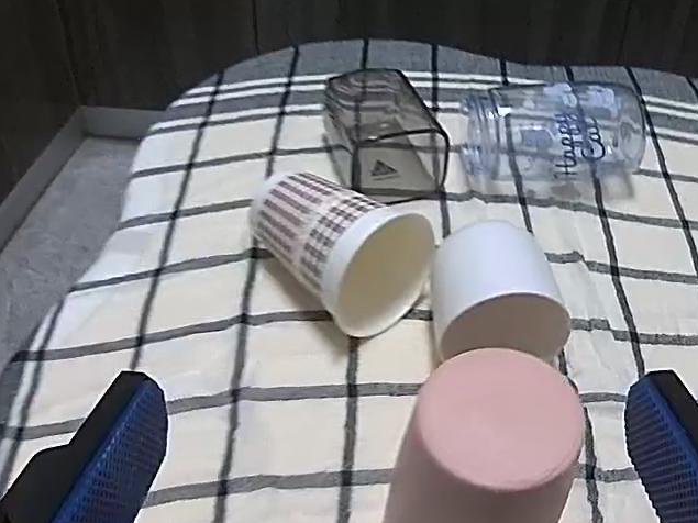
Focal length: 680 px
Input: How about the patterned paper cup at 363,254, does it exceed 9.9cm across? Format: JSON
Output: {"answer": false}
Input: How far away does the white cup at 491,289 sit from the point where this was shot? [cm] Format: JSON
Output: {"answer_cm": 31.5}
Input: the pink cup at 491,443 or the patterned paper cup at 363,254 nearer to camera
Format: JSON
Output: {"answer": "pink cup"}
